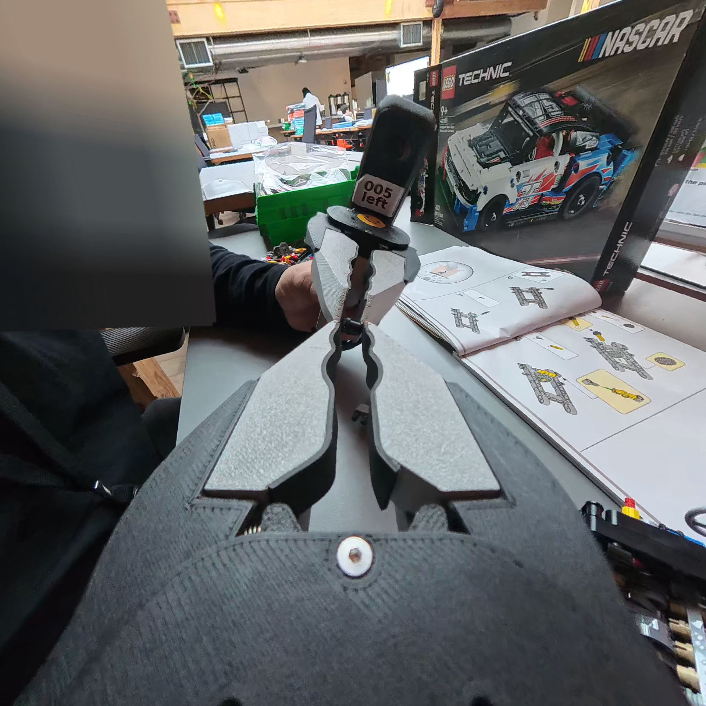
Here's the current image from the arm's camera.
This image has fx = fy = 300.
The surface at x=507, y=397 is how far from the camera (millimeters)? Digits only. 257
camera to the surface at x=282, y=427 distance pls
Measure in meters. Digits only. 0.079
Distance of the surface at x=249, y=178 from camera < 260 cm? yes
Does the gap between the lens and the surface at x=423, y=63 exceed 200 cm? yes
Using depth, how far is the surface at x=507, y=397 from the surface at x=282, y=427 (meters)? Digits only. 0.235
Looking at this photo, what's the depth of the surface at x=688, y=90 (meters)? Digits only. 0.241
